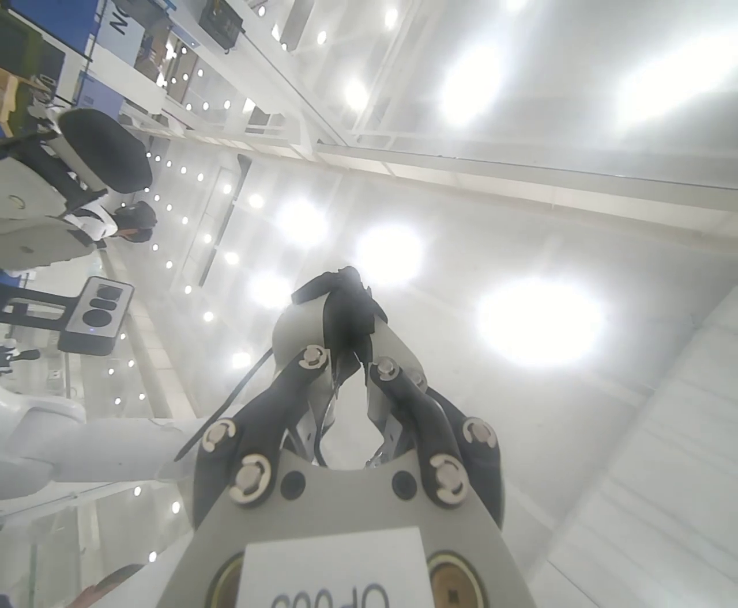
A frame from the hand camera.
In this image, the depth of point (514, 228) is roughly 12.6 feet.
The camera is separated from point (469, 273) by 13.3 feet.
The z-distance from the camera to point (84, 41) is 11.8 feet.
In camera coordinates, point (635, 596) has a depth of 9.1 feet.
A straight line from point (158, 389) to point (635, 596) would be 24.6 feet long.
Of point (164, 14) and point (158, 389), the more distant from the viewpoint is point (158, 389).
Point (592, 512) appears at a camera distance of 11.5 feet.
Between point (164, 14) and point (592, 512), the distance is 31.2 feet.
